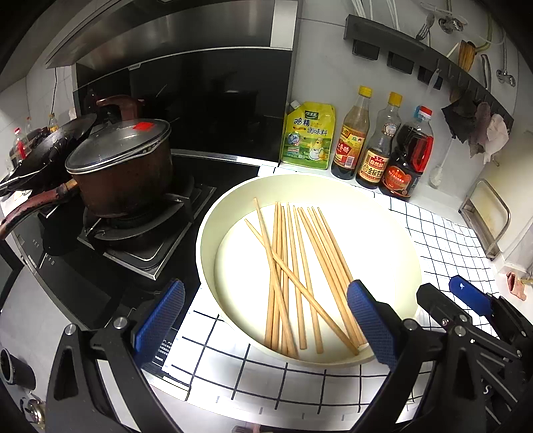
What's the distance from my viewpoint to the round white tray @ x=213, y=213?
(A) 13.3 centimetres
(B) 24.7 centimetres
(B) 24.7 centimetres
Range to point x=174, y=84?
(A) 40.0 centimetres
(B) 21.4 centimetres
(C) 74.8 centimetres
(A) 40.0 centimetres
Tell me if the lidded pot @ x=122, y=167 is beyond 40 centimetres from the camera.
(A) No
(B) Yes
(A) No
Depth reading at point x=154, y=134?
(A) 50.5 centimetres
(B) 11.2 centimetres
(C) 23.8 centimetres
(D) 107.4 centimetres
(C) 23.8 centimetres
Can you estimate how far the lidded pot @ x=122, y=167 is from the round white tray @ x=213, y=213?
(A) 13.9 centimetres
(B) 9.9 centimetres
(A) 13.9 centimetres
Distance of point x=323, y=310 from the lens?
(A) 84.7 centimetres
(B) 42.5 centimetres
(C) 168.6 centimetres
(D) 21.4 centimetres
(D) 21.4 centimetres
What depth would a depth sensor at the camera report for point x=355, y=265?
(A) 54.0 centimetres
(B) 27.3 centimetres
(B) 27.3 centimetres
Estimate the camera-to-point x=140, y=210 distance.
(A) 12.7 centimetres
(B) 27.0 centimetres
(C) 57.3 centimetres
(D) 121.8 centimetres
(B) 27.0 centimetres
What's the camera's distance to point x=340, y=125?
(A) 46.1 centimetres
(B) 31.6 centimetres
(A) 46.1 centimetres
